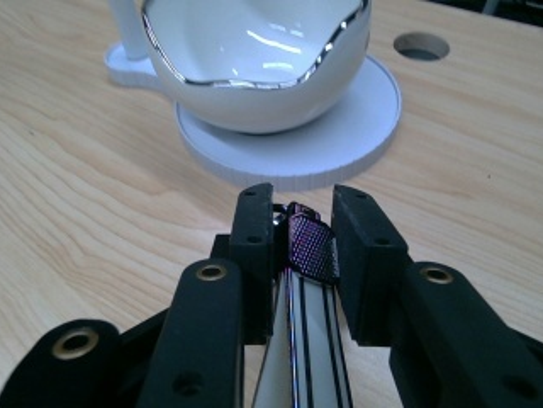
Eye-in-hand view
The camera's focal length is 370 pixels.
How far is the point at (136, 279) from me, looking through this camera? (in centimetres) 20.8
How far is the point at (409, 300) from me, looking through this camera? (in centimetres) 6.8
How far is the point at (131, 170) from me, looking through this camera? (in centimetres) 25.8
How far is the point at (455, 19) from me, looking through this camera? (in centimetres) 36.2
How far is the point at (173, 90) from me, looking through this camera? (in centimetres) 21.2
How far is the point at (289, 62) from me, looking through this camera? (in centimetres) 27.4
